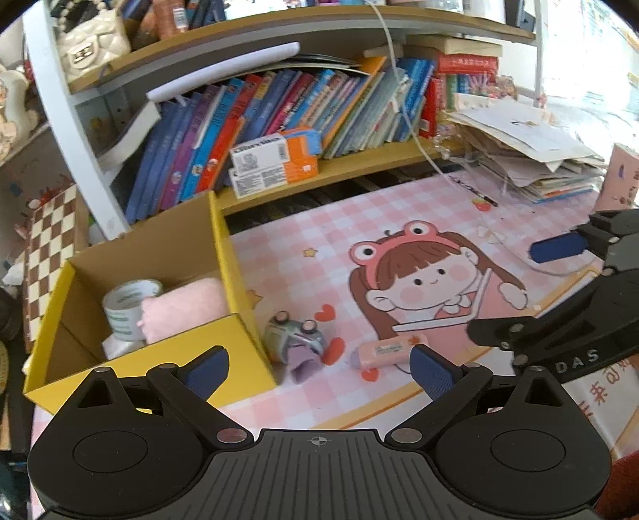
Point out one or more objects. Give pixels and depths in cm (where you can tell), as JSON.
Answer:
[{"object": "pink cloth", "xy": [183, 308], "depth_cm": 24.8}, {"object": "yellow cardboard box", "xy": [244, 343], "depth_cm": 21.4}, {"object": "checkered board", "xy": [48, 247]}, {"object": "pink eraser case", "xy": [389, 349], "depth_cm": 26.9}, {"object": "small toy car", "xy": [295, 339], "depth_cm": 26.8}, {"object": "tape roll", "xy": [128, 304]}]

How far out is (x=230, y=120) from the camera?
0.430 metres

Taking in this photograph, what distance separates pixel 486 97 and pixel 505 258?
418 mm

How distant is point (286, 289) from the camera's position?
0.367 metres

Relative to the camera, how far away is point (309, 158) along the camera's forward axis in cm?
46.5

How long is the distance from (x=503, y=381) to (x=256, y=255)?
38.3cm

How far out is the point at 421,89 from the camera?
489 millimetres

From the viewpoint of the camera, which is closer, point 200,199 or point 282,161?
point 200,199

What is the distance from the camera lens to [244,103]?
420mm

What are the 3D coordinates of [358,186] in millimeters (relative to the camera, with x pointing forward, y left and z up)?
(659, -86, 205)

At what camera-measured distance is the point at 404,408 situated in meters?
0.243

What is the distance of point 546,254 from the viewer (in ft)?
0.593

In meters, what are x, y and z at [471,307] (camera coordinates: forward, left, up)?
(0.308, -0.171, -0.035)

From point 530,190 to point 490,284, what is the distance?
27.2 centimetres

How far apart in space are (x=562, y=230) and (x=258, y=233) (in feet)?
1.684

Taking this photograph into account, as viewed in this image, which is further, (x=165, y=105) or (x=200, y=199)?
(x=165, y=105)

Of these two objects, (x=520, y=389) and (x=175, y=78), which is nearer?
(x=520, y=389)

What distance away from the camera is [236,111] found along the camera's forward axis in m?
0.424
